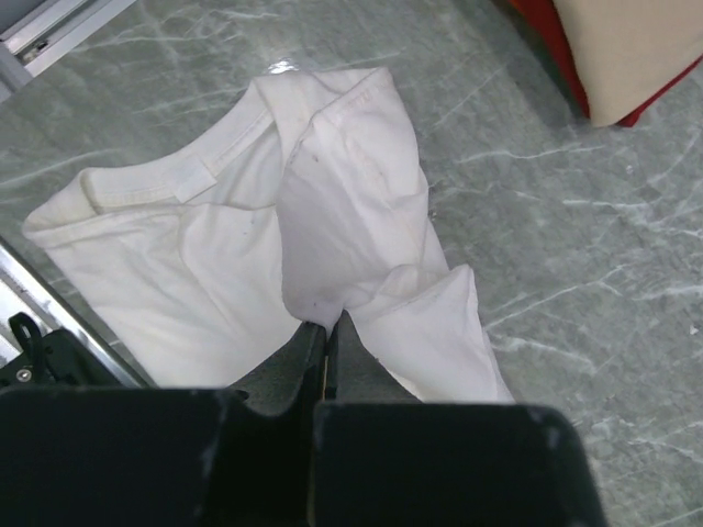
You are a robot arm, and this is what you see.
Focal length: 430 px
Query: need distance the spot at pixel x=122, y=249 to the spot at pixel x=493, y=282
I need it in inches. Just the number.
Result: 11.7
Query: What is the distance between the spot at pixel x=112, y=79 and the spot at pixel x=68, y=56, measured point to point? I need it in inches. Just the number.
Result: 1.2
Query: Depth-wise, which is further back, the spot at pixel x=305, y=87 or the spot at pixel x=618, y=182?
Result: spot at pixel x=618, y=182
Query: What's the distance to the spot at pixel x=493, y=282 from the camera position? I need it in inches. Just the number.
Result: 14.6
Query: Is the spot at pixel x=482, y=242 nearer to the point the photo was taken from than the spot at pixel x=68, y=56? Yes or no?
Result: no
